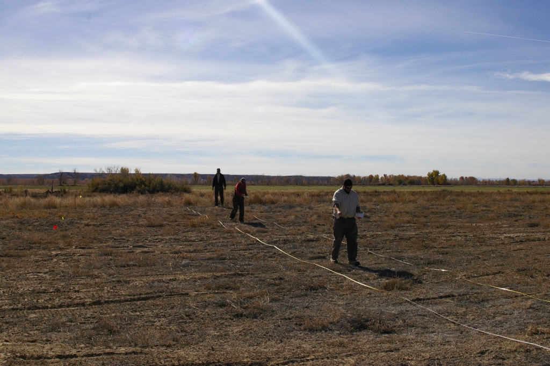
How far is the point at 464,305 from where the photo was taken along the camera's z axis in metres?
6.99

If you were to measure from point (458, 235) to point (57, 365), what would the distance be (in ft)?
43.5

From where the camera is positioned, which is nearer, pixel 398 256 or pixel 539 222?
pixel 398 256

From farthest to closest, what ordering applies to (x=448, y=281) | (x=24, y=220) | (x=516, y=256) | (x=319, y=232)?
(x=24, y=220), (x=319, y=232), (x=516, y=256), (x=448, y=281)

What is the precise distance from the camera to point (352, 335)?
566 centimetres

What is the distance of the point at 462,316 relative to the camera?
642 cm

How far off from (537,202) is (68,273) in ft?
110

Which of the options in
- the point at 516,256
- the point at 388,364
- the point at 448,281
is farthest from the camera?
the point at 516,256

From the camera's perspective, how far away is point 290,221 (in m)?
19.4

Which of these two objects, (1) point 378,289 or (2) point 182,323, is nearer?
(2) point 182,323

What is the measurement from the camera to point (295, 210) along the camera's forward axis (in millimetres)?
25016

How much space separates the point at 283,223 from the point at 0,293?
12125 millimetres

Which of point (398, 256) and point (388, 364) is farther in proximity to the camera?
point (398, 256)

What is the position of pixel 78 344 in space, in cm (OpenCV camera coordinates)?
(-216, 178, 526)

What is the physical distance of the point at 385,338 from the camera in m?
5.49

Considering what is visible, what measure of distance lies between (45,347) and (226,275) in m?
4.15

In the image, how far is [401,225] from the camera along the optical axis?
722 inches

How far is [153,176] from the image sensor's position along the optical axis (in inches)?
1687

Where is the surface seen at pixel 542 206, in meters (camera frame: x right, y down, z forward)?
(16.21, 1.43, 28.95)

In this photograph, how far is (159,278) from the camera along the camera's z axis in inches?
342

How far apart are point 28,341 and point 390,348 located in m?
4.02

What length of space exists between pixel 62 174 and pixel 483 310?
65.3 m

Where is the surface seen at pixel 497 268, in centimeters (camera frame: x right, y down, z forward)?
(451, 174, 966)
